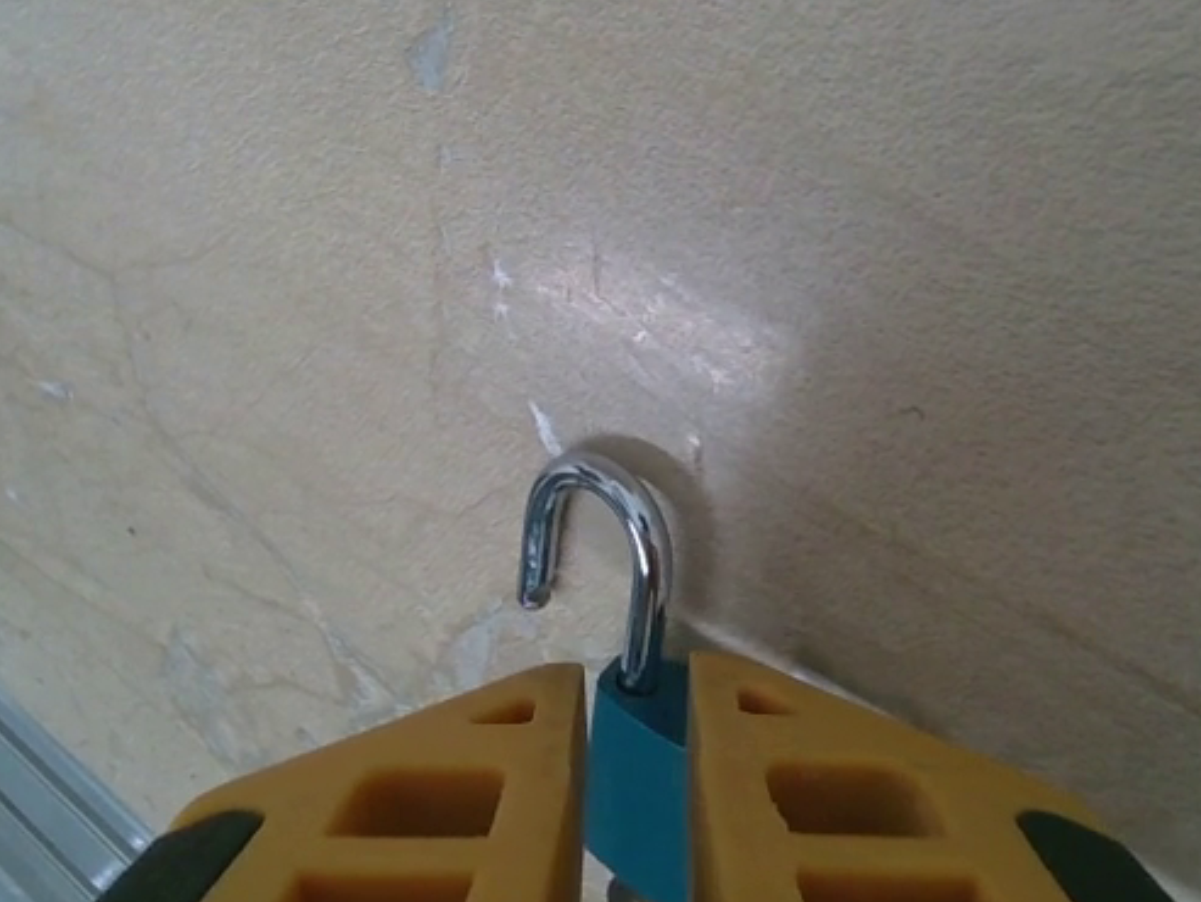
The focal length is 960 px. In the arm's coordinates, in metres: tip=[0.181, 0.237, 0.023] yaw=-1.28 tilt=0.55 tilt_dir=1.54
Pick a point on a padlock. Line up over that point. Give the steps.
Padlock: pixel (644, 754)
Going straight down, the gripper lands at: (709, 628)
Error right in the picture ≈ -0.002 m
Error up in the picture ≈ -0.010 m
Picture right, in the arm's axes = (cos(yaw), sin(yaw)) = (cos(-1.28), sin(-1.28)) = (0.287, -0.958)
Picture up, in the arm's axes = (-sin(yaw), cos(yaw)) = (0.958, 0.287)
Move = error right × picture right + error up × picture up = -0.002 × (0.287, -0.958) + (-0.010) × (0.958, 0.287) = (-0.010, -0.001) m
Target = tip + move = (0.181, 0.237) + (-0.010, -0.001) = (0.171, 0.236) m
Length of the move = √((-0.010)² + (-0.001)²) = 0.010 m
Lined up before the move (within 0.02 m)? 0.010 < 0.02, so yes
